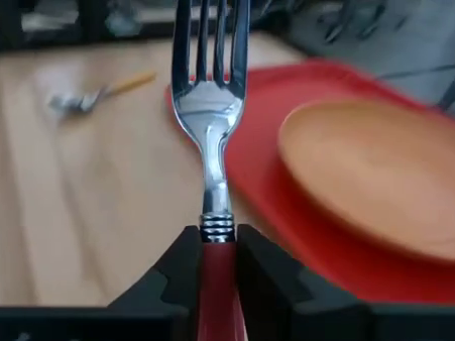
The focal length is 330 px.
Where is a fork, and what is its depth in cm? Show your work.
Position in the image: (207, 99)
Edges: (178, 119), (239, 121)
Size in the image = sqrt((239 - 178)^2 + (121 - 119)^2) = 61 px
True size ≈ 2.0 cm
Depth = focal length * true size / size in the image = 330 * 2.0 / 61 = 10.8 cm
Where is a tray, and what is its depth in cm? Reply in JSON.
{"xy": [384, 276], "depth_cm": 26.0}
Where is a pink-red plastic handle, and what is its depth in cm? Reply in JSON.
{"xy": [221, 322], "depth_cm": 8.8}
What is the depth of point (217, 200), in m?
0.098
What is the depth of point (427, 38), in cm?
343.4
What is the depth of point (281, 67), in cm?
53.0
